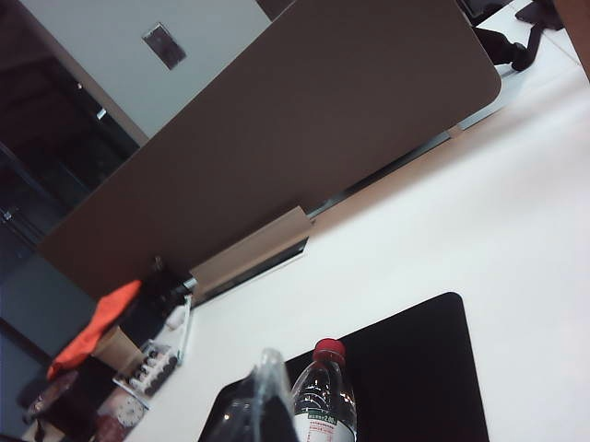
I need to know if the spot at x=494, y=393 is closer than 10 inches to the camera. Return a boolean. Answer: False
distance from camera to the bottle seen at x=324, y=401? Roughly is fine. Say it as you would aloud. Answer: Fourteen inches
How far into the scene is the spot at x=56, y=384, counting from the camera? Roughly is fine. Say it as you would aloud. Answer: Thirty inches
